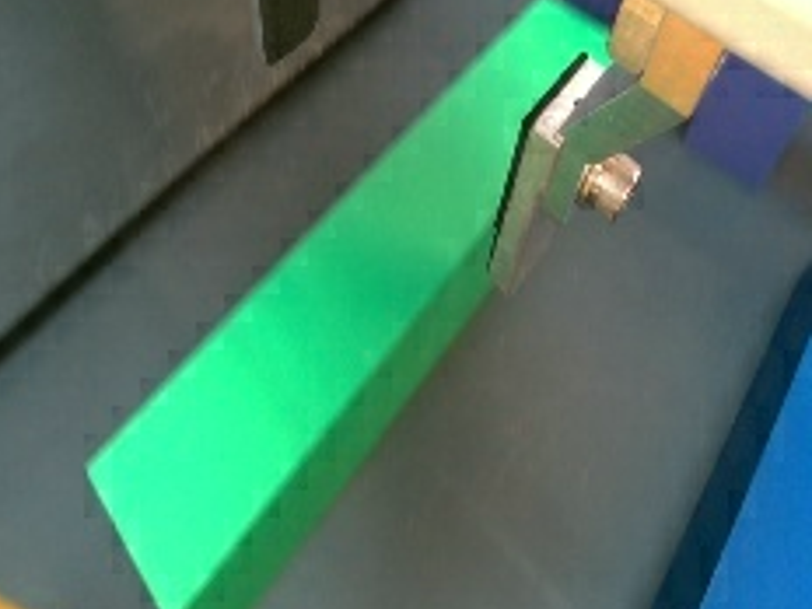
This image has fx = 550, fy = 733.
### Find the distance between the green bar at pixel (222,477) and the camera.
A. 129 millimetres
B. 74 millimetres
A. 129 millimetres

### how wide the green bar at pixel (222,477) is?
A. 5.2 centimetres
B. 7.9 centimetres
A. 5.2 centimetres

